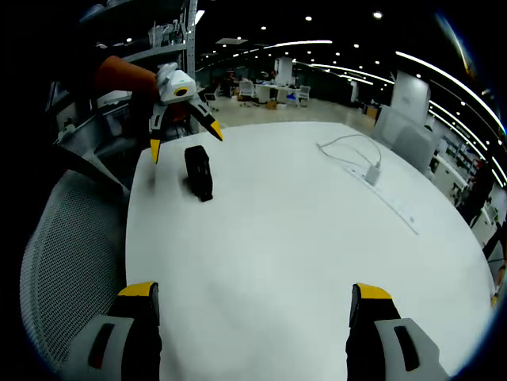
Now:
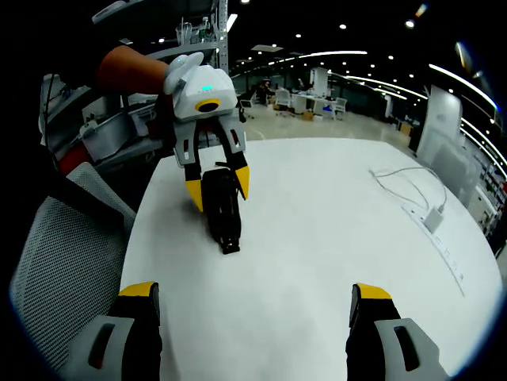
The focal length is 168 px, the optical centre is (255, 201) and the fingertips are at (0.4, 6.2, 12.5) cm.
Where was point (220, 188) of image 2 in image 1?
[198, 155]
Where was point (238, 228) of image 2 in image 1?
[210, 185]
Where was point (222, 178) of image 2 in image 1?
[198, 150]
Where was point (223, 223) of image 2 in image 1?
[199, 182]
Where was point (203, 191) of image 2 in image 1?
[188, 160]
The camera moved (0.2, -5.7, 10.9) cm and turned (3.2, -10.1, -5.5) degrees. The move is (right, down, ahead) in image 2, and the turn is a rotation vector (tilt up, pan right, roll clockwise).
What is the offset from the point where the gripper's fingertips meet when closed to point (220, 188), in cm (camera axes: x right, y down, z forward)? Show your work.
In image 1: (198, 155)
Lens distortion: too large to triangulate
Estimated depth ≈ 20.4 cm
Right of the camera = (x - centre x) × depth / focal length = (220 - 255) × 20.4 / 168 = -4.2 cm
Down from the camera = (y - centre y) × depth / focal length = (188 - 201) × 20.4 / 168 = -1.6 cm
From the fingertips = (right, down, depth) - fingertips = (-4.2, -1.6, 20.4) - (0.4, 6.2, 12.5) = (-4.6, -7.8, 7.9) cm
Is that point where the fingertips would close? no
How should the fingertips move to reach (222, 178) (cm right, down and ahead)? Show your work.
In image 1: (198, 150)
Lens distortion: too large to triangulate
Estimated depth ≈ 20.5 cm
Right of the camera ≈ -4.2 cm
Down from the camera ≈ -2.8 cm
From the fingertips = (right, down, depth) - fingertips = (-4.2, -2.8, 20.5) - (0.4, 6.2, 12.5) = (-4.6, -9.0, 8.0) cm
Is that point where the fingertips would close? no
